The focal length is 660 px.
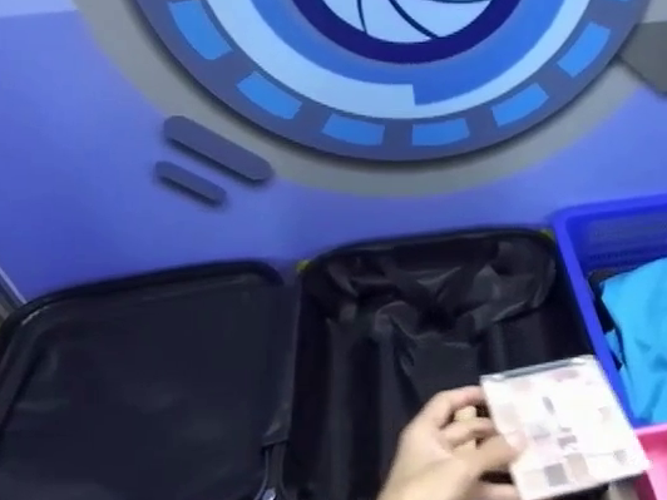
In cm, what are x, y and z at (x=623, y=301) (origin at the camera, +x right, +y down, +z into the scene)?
(32.2, 5.7, 69.6)

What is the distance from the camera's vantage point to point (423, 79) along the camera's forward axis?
73.2 centimetres

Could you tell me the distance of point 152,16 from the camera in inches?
27.70

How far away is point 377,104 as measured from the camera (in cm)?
75.3

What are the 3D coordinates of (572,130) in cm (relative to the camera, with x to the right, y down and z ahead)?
(28.6, -14.7, 77.0)

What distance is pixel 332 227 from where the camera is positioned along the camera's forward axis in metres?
0.866

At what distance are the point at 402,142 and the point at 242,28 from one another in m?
0.205

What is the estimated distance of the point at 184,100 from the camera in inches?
30.25

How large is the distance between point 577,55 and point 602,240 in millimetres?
260

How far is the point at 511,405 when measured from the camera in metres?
0.508

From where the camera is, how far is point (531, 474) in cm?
46.4

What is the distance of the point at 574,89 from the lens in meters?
0.722

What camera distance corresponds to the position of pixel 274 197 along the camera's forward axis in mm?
847

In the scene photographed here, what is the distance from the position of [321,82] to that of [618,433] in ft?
1.554

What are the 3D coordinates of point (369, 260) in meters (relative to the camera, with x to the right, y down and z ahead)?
(0.047, 0.013, 0.870)
